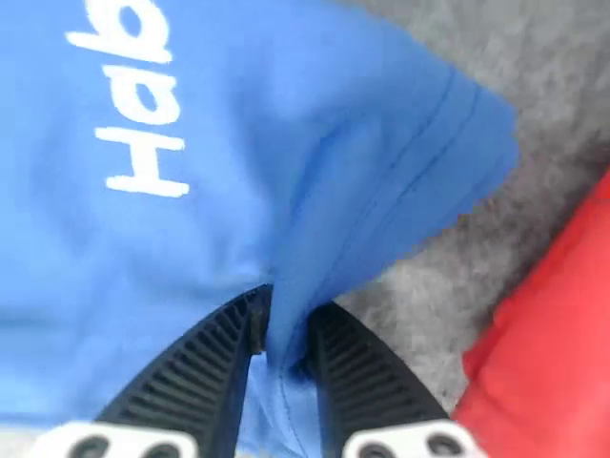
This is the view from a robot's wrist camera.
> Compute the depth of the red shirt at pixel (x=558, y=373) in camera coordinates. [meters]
0.098 meters
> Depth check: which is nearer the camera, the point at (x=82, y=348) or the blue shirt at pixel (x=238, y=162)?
the blue shirt at pixel (x=238, y=162)
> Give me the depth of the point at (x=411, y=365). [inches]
6.0 inches
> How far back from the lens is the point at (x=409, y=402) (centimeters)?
8.7 centimeters
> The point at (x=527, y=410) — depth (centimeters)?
9.8 centimeters
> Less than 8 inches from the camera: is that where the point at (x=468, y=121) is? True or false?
true
